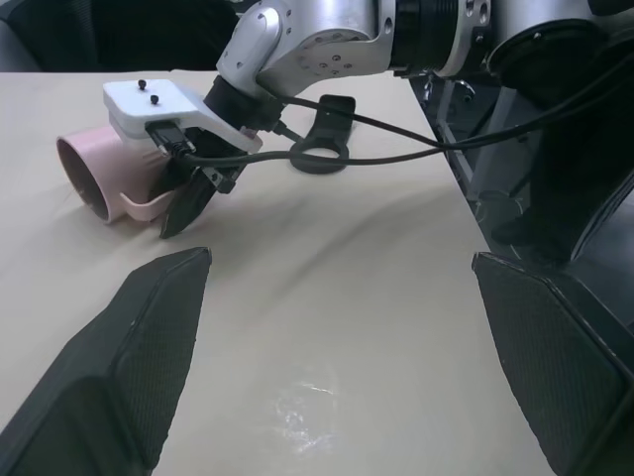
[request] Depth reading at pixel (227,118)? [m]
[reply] 0.288 metres
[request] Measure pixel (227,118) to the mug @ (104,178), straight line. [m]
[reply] 0.112 metres
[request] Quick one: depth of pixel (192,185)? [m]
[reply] 0.312 metres
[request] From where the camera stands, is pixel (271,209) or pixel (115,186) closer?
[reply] Pixel (115,186)
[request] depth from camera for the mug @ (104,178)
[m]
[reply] 0.307 metres
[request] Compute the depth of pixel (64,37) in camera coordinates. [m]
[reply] 0.826 metres
